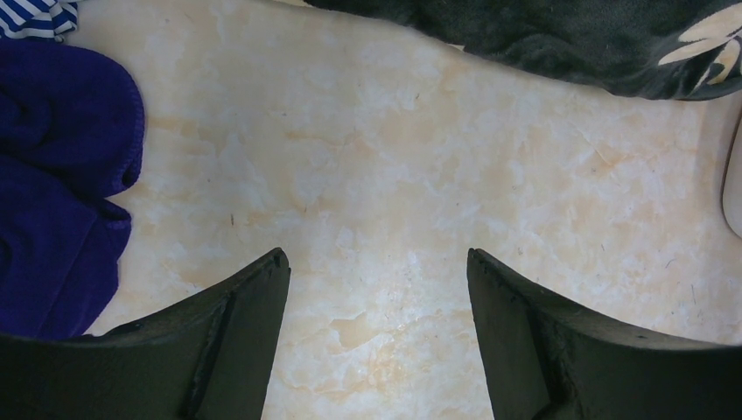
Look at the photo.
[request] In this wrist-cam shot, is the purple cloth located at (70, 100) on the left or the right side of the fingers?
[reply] left
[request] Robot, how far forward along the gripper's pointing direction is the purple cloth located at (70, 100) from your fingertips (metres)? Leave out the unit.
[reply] 0.131
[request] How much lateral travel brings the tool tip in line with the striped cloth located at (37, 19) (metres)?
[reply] left by 0.203
